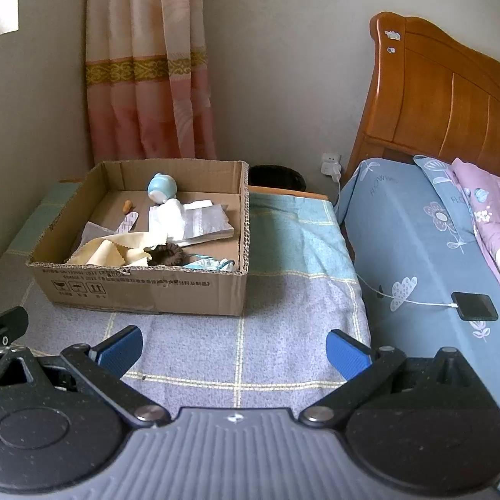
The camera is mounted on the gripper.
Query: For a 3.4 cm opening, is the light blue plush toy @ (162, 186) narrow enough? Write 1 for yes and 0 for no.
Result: 0
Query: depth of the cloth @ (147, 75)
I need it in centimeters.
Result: Around 58.9 cm.
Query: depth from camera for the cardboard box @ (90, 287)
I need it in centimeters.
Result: I'd estimate 29.0 cm.
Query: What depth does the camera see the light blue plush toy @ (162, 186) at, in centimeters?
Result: 42.3 cm from the camera.
